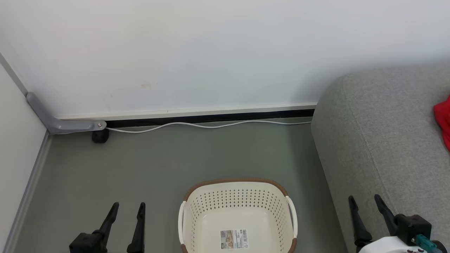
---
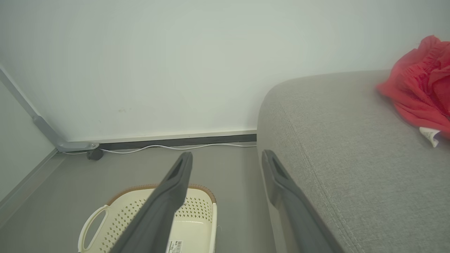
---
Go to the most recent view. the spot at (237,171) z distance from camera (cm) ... 69.4
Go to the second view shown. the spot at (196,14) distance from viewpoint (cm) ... 50.9
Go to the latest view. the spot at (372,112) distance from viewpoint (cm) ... 27.8
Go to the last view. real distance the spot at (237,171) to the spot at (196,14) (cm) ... 55.5
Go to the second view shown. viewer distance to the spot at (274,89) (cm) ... 48.2
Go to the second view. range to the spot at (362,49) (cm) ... 55.2
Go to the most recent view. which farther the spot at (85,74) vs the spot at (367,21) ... spot at (85,74)
